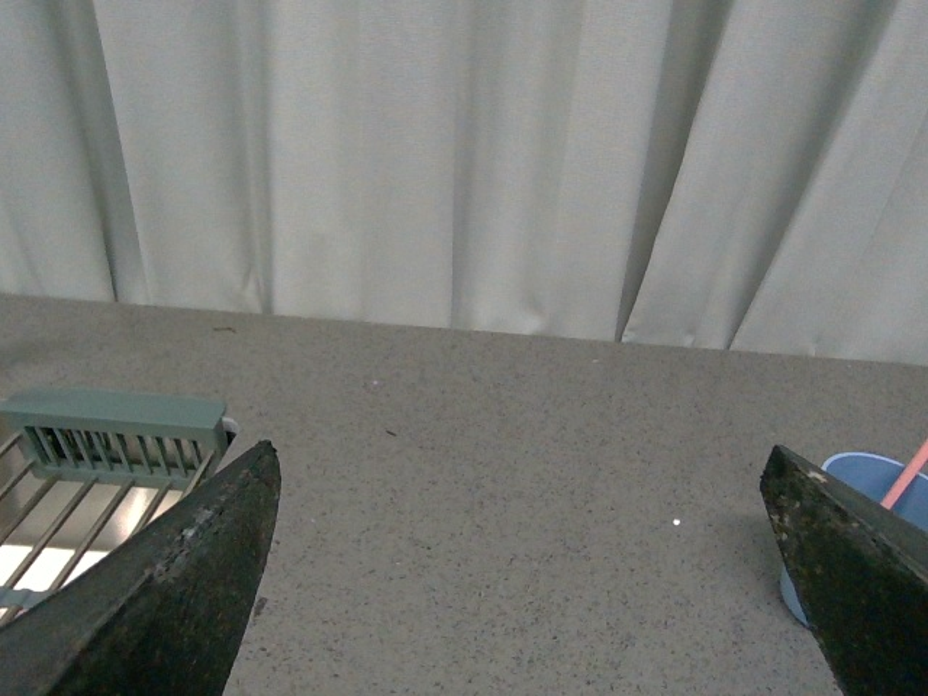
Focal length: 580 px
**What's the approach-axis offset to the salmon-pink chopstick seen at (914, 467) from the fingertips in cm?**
Approx. 18.8 centimeters

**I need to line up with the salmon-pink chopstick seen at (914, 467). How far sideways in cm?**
Right: 26.4 centimeters

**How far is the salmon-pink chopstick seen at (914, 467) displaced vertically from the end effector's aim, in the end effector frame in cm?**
Down: 16.5 centimeters

